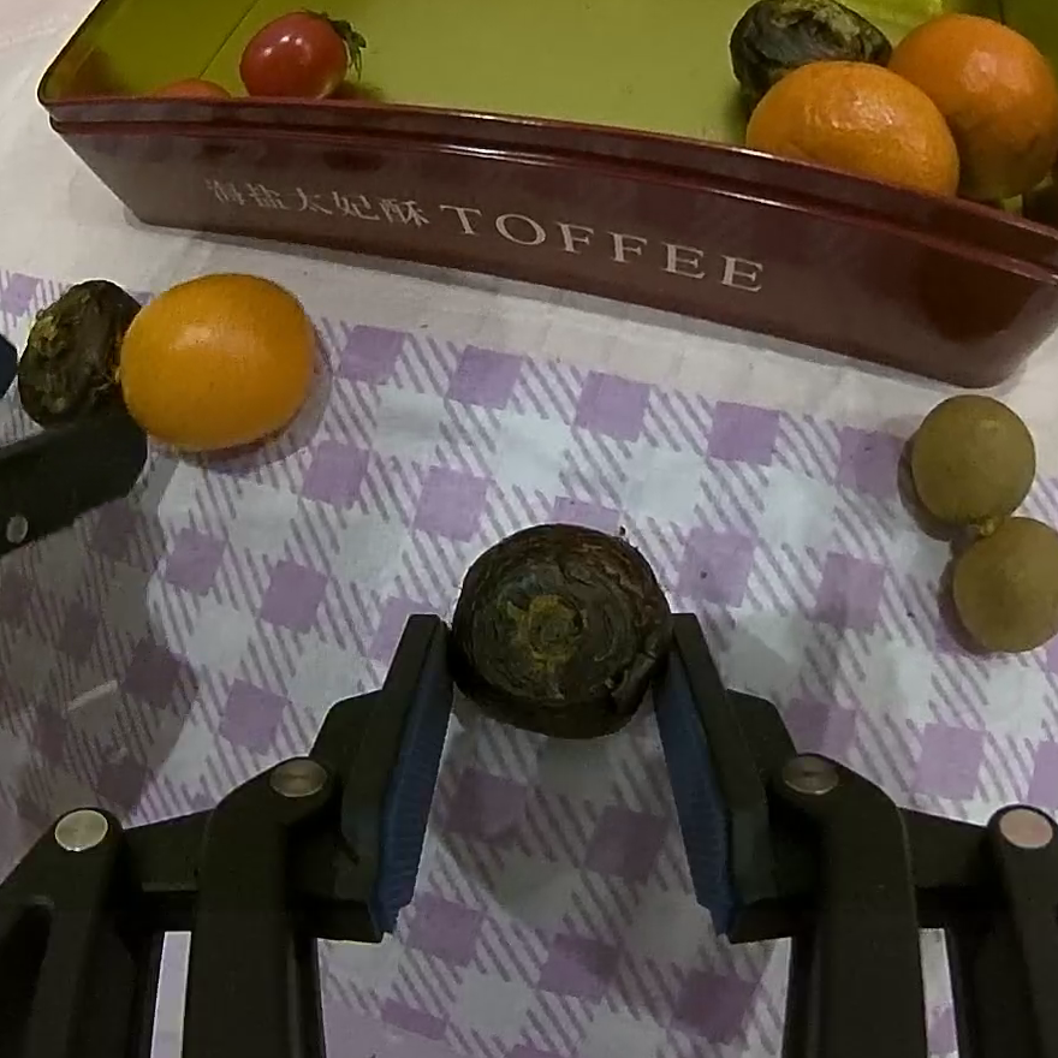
Question: If you cropped rows off the top of the photo one at a time, which of the dark wrinkled fruit at (564, 611) or the orange at (217, 362) would disappear first?
Answer: the orange

Question: Which side of the orange at (217, 362) is the dark wrinkled fruit at (564, 611) on, left or right?
Answer: right

Question: Scanning the image column by column from left to right, which do you reach first, the dark wrinkled fruit at (564, 611) or the orange at (217, 362)?
Answer: the orange

